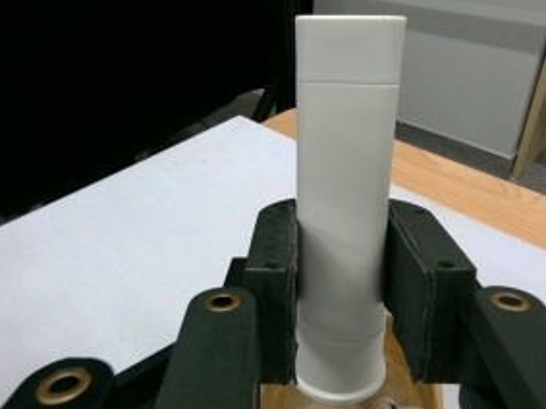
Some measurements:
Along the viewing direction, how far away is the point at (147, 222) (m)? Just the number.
0.357
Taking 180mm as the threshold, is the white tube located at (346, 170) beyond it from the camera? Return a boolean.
False
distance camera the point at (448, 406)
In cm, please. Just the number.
20.6
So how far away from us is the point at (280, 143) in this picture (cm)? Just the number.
44.0
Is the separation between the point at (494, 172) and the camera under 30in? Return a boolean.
False
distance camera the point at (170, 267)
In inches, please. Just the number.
12.3
